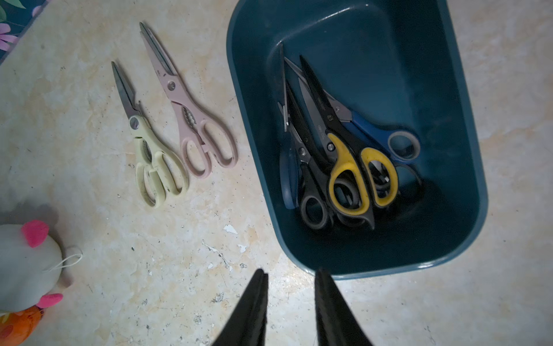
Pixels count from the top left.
viewer distance to the surface at (142, 176) (cm): 28.4
farther from lens, the surface at (177, 325) or the surface at (165, 184): surface at (177, 325)
true distance the surface at (271, 180) to the surface at (479, 193) (cm): 15.7
distance from the surface at (165, 184) to the surface at (186, 257) (cm): 10.5
the surface at (149, 13) camera range (cm): 25.0
deeper object, the surface at (186, 257) vs the surface at (271, 180): surface at (186, 257)
depth of the surface at (479, 193) (cm): 14.0
